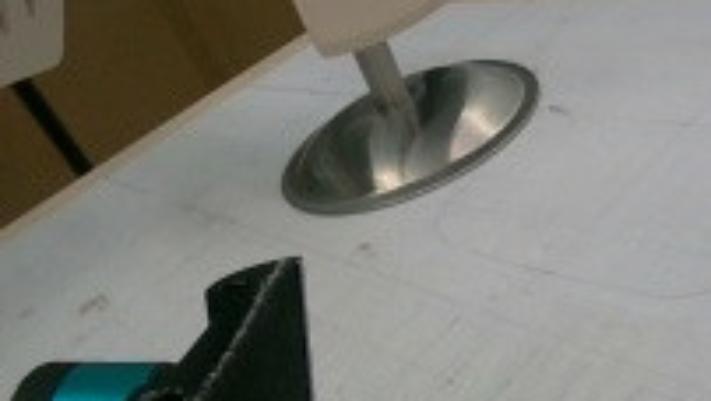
deeper of point (184, 233) and point (522, 269) = point (184, 233)
camera depth of point (110, 170) = 0.614 meters
point (614, 61) z distance from camera = 0.390 meters
closer to camera (point (491, 195) vs point (227, 128)) = point (491, 195)
lens-to-point (674, 86) distance = 0.341 meters
